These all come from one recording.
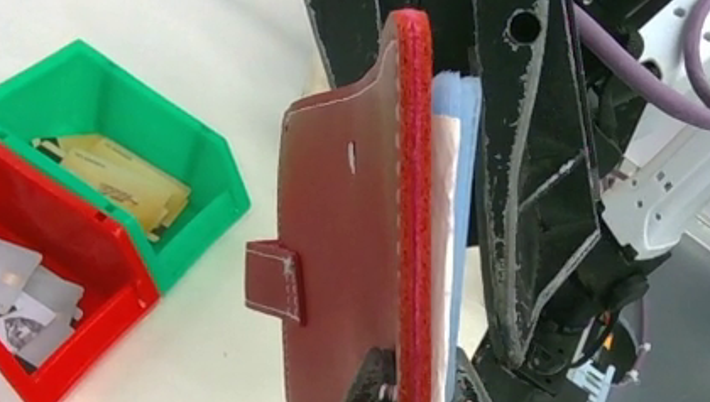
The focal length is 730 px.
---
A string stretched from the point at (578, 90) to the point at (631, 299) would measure 464mm.
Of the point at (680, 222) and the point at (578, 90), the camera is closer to the point at (578, 90).
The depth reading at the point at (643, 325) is 744mm.
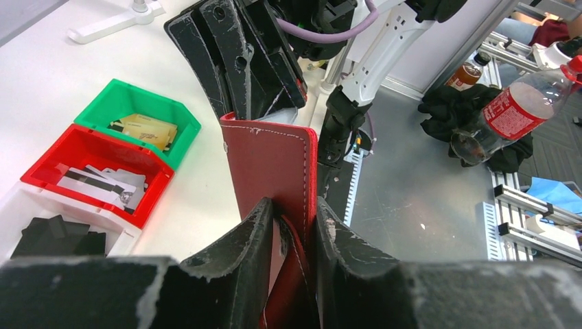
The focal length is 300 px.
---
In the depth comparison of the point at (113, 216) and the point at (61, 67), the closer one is the point at (113, 216).
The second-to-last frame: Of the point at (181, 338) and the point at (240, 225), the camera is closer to the point at (181, 338).
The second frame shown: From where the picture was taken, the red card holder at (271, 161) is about 136mm away.
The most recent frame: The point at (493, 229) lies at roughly 720mm from the camera.
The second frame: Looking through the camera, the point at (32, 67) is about 625mm away.
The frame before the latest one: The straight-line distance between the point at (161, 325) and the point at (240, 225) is 121mm.
